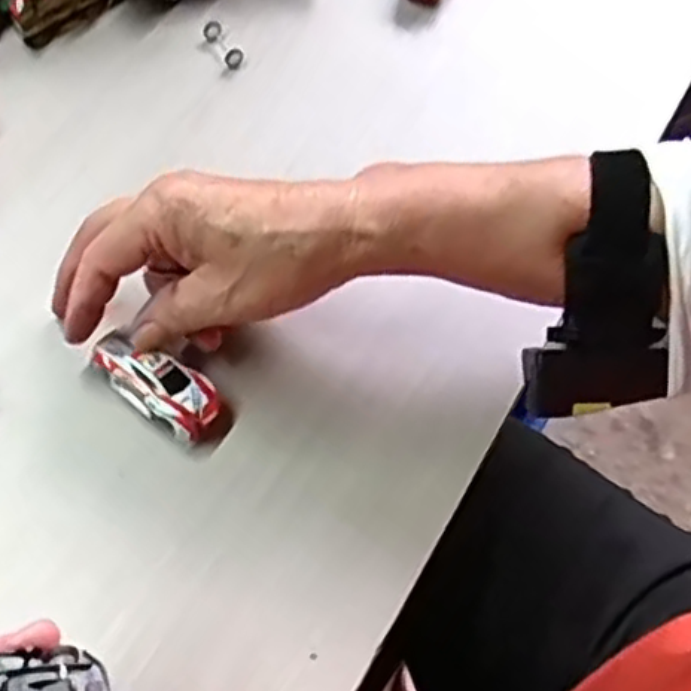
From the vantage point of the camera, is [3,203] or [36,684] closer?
[36,684]

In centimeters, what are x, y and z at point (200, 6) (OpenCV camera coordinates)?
(-8.7, -20.2, 54.6)

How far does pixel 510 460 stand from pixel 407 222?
0.293 meters

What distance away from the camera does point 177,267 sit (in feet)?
1.242

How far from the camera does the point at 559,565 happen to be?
22.32 inches

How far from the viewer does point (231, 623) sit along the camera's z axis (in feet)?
1.181

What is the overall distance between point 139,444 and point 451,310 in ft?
0.510

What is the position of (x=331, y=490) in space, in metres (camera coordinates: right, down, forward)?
(-0.007, 0.064, 0.403)

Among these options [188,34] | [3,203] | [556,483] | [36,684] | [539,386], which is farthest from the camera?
[556,483]

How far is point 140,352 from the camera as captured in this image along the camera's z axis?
0.395 metres

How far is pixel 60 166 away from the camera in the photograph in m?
0.475

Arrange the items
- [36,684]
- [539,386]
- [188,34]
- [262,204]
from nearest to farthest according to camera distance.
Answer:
1. [36,684]
2. [262,204]
3. [539,386]
4. [188,34]

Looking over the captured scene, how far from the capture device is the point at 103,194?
0.465 m

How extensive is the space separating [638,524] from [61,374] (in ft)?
1.207

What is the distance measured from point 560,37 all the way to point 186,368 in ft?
1.424

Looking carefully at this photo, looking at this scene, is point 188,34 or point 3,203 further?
point 188,34

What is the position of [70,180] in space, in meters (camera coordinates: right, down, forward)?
(-0.143, -0.086, 0.472)

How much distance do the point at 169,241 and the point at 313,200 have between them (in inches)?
2.37

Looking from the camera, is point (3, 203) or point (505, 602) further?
point (505, 602)

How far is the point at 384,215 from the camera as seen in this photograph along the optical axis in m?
0.352

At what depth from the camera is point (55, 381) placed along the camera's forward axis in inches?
15.99

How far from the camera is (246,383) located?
16.54 inches

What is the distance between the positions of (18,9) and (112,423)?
254mm
